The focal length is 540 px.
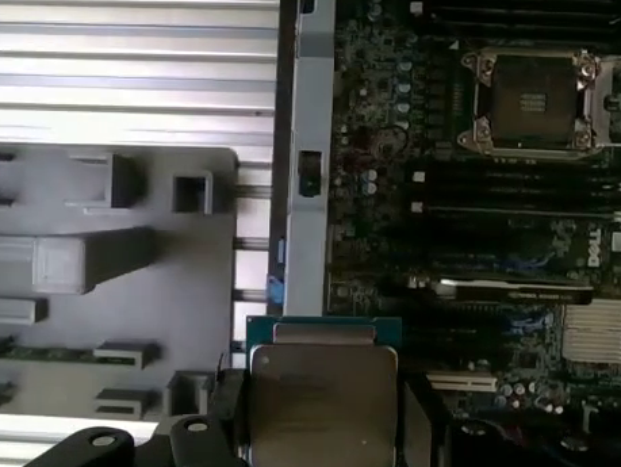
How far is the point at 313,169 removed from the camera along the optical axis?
23.1cm

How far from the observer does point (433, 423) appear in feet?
0.408

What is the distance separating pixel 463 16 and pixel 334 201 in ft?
0.516

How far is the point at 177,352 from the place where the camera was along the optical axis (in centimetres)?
40.1

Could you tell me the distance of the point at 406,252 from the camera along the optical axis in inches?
15.14

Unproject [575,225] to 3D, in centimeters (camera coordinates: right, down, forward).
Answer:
(18.8, -0.6, 38.8)

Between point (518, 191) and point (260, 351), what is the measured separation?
287 millimetres

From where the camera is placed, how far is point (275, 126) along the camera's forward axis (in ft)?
1.256

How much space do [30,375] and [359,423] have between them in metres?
0.337

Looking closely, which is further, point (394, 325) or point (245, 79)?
point (245, 79)

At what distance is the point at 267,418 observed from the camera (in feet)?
0.513

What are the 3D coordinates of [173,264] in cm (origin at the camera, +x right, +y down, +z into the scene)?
(-10.3, 2.3, 39.8)

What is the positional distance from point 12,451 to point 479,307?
0.377 meters

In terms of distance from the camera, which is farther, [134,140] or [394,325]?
[134,140]

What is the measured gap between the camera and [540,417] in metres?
0.386

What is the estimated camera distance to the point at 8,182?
0.392m

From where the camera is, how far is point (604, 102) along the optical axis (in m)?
0.377

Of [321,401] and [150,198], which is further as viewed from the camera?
[150,198]

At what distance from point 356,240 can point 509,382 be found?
149 mm

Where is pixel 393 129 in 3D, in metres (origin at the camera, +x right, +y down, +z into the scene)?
(0.058, -0.073, 0.379)

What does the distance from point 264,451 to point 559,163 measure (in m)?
0.316
